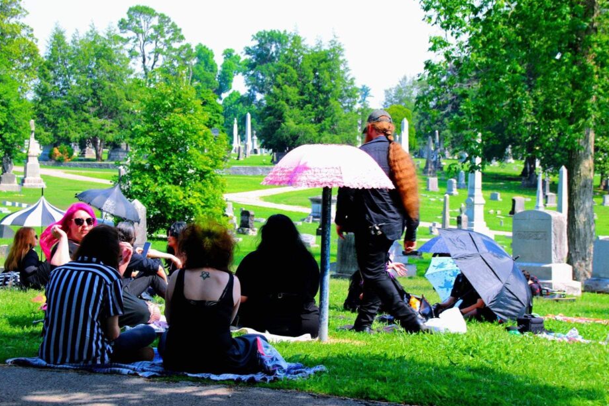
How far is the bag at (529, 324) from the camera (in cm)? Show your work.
Endpoints: (516, 323), (544, 323)
Actual span ≈ 29.5 cm
Span in the image = 544 − 516 = 28 px
Focal length ≈ 760 px
Depth = focal length × actual span ÷ span in the image = 760 × 29.5 ÷ 28 = 800.7 cm
